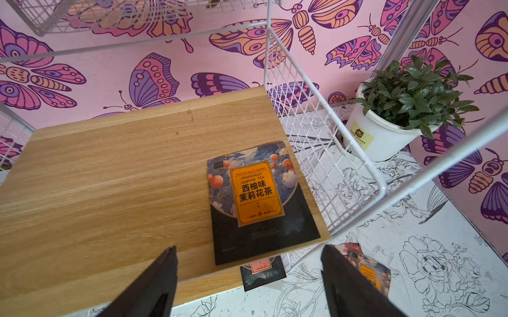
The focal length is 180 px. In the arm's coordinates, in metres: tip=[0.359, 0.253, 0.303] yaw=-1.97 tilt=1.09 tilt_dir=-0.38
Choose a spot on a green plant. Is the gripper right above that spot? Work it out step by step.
Green plant: pixel (411, 96)
Where the gripper would land: (252, 266)
Gap right in the picture ≈ 0.298 m
Gap up in the picture ≈ 0.270 m
Picture right, in the arm's axes = (cos(yaw), sin(yaw)) = (cos(-1.97), sin(-1.97)) = (-0.389, -0.921)
Picture up, in the arm's axes = (-sin(yaw), cos(yaw)) = (0.921, -0.389)
Move = gap right × picture right + gap up × picture up = 0.298 × (-0.389, -0.921) + 0.270 × (0.921, -0.389) = (0.133, -0.379) m
New position = tip + move = (0.359, 0.253) + (0.133, -0.379) = (0.492, -0.126) m
Length of the move = √(0.133² + (-0.379)²) = 0.402 m
Lined up (within 0.02 m)? 0.402 ≥ 0.02, so no
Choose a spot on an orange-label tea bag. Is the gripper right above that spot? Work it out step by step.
Orange-label tea bag: pixel (254, 189)
Where the gripper would land: (252, 266)
Gap right in the picture ≈ 0.002 m
Gap up in the picture ≈ 0.054 m
Picture right, in the arm's axes = (cos(yaw), sin(yaw)) = (cos(-1.97), sin(-1.97)) = (-0.389, -0.921)
Picture up, in the arm's axes = (-sin(yaw), cos(yaw)) = (0.921, -0.389)
Move = gap right × picture right + gap up × picture up = 0.002 × (-0.389, -0.921) + 0.054 × (0.921, -0.389) = (0.049, -0.023) m
New position = tip + move = (0.359, 0.253) + (0.049, -0.023) = (0.408, 0.230) m
Length of the move = √(0.049² + (-0.023)²) = 0.054 m
Lined up (within 0.02 m)? 0.054 ≥ 0.02, so no
